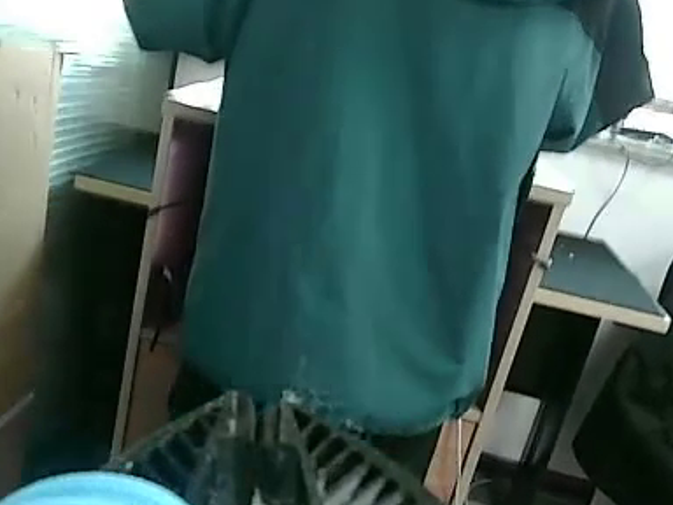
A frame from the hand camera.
What distance is pixel (x=575, y=497) from the camera at?
A: 124 cm
B: 578 cm
C: 346 cm
D: 207 cm
D
Please report the distance between the lens and pixel (x=249, y=323).
A: 18 cm
B: 38 cm
C: 81 cm
C
Along the viewing direction, how far away is pixel (x=13, y=381)?
A: 90 cm
B: 57 cm
C: 140 cm
C
Does the gap between the lens and pixel (x=489, y=486) exceed 100 cm?
A: Yes
B: No
A
